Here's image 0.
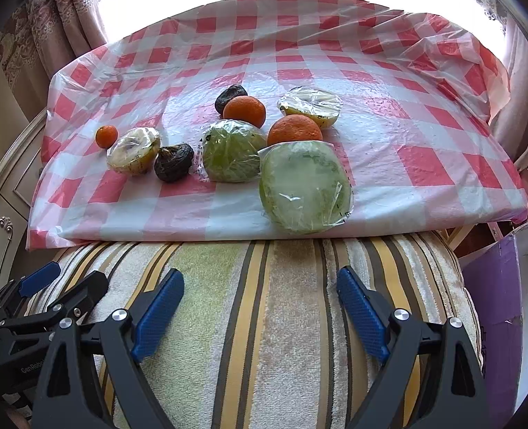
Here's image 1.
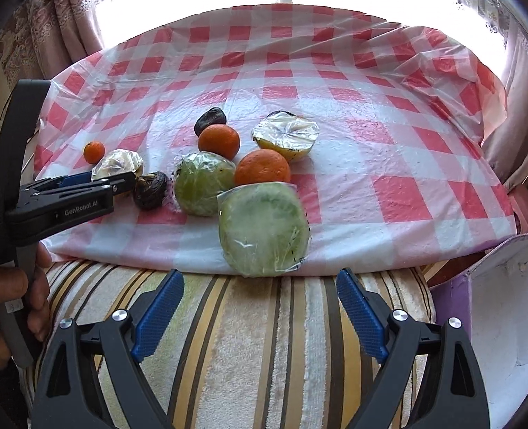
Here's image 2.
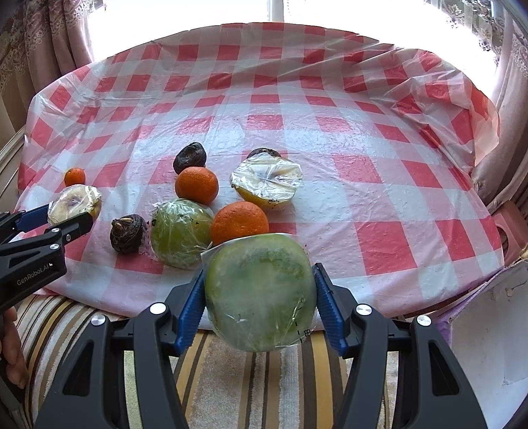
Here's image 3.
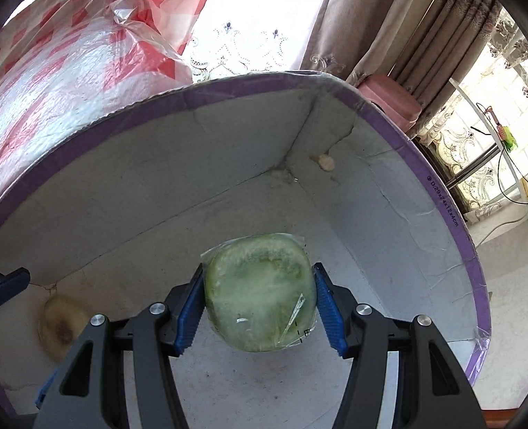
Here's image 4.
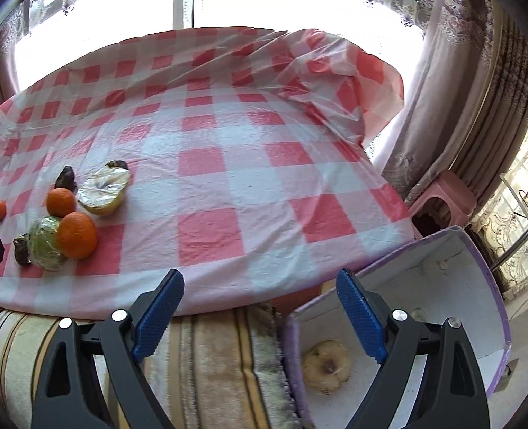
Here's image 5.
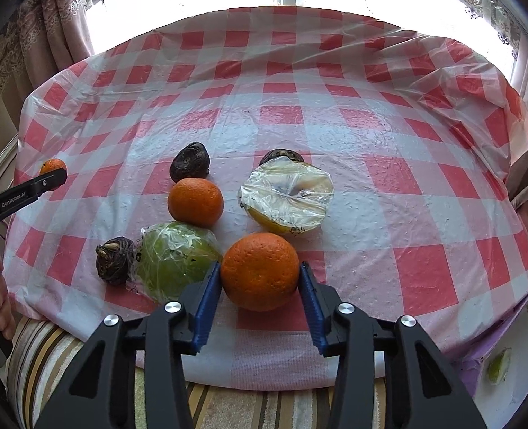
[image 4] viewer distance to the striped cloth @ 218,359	12.3 centimeters
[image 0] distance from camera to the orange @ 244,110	17.8 centimeters
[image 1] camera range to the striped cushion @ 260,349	10.2 centimeters
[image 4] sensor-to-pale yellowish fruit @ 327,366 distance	17.5 centimeters
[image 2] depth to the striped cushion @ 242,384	10.2 centimeters
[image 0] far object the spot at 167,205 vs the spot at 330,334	the spot at 167,205
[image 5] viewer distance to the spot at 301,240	14.9 centimeters
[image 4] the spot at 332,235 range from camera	19.4 centimeters
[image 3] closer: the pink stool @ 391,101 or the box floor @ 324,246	the box floor
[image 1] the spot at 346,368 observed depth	9.0 centimeters
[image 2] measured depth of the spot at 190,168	18.2 centimeters
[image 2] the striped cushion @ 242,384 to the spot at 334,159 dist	24.9 centimeters
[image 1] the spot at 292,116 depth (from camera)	20.4 centimeters
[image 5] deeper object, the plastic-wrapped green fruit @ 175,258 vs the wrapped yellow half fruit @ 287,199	the wrapped yellow half fruit
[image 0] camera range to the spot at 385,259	12.0 centimeters
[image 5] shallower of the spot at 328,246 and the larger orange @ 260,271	the larger orange @ 260,271
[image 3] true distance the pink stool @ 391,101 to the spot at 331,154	77.5 centimeters
